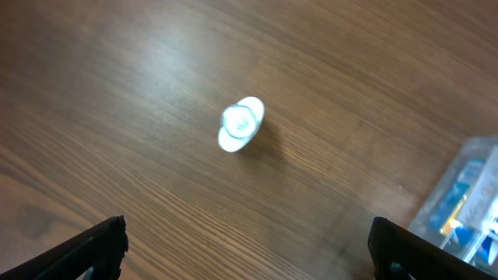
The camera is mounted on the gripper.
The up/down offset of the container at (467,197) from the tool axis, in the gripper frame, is 5.0 in down.
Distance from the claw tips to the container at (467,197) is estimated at 13.7 in.
